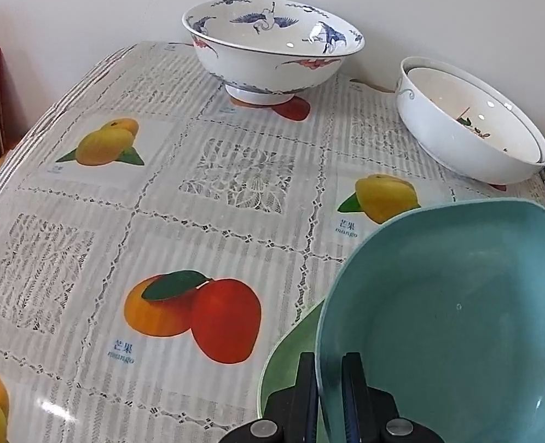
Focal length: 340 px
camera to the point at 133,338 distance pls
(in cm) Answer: 17.4 centimetres from the camera.
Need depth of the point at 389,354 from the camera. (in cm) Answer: 13.0 centimetres from the camera.
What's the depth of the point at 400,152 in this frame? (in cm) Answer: The point at 400,152 sits about 31.9 centimetres away.
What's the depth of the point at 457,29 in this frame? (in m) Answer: About 0.342 metres.
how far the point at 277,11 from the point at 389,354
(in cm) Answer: Roughly 38.8 centimetres in a straight line.
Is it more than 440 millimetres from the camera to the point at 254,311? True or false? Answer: False.
